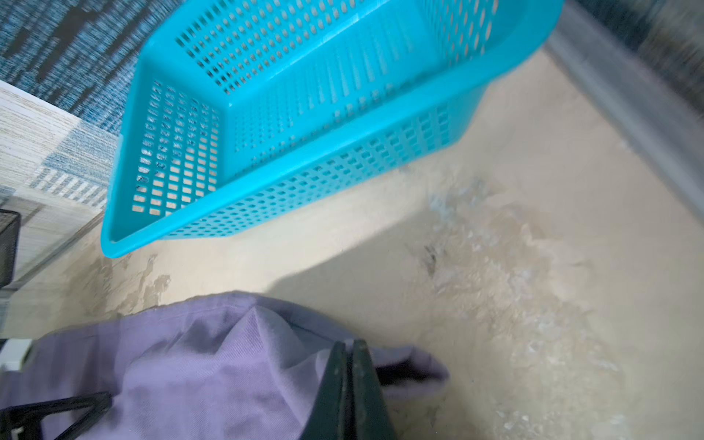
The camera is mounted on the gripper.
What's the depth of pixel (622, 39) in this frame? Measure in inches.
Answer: around 8.2 in
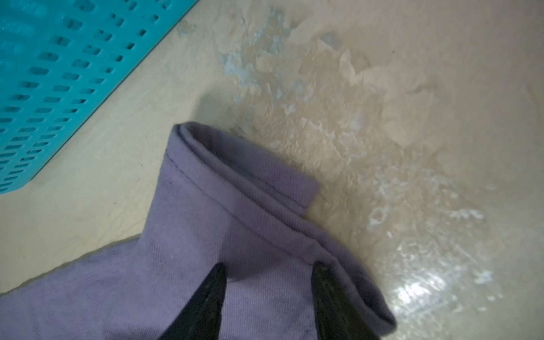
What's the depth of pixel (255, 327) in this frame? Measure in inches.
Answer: around 4.1 in
